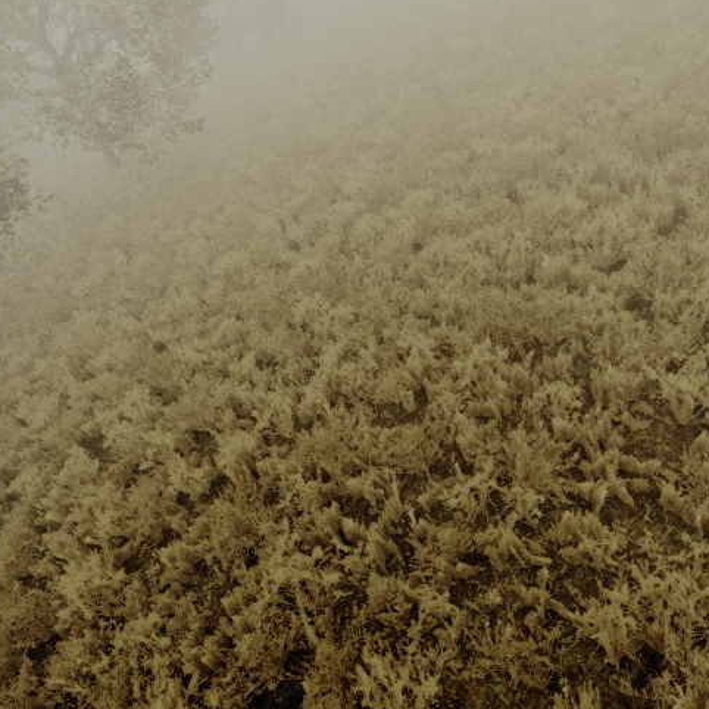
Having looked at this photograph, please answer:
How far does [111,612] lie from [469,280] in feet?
18.1

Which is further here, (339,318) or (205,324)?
(205,324)

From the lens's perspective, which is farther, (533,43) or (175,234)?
(533,43)

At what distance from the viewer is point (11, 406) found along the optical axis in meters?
8.20

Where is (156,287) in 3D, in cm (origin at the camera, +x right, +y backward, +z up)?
(-392, -909, 135)

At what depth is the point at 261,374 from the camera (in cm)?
641

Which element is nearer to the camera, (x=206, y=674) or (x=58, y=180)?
(x=206, y=674)

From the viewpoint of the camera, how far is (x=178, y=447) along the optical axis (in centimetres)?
589

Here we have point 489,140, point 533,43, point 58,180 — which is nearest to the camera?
point 489,140

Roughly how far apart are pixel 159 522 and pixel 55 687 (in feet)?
5.03

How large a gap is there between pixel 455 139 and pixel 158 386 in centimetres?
701

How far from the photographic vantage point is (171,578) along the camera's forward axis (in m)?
4.68

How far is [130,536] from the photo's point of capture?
17.6 ft

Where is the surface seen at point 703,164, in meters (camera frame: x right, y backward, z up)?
(4.51, -6.09, 2.49)

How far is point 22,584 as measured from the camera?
216 inches

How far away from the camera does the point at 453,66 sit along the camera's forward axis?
12.4 metres

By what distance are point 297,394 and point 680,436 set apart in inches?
160

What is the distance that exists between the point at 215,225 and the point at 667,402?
9111mm

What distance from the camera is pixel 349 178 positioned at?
9.47 m

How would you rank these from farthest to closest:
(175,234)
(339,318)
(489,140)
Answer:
1. (175,234)
2. (489,140)
3. (339,318)

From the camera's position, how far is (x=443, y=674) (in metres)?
3.66

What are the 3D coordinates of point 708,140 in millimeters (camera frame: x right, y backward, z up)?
(5187, -6898, 3171)

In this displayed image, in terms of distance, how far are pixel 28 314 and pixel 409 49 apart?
1385 cm
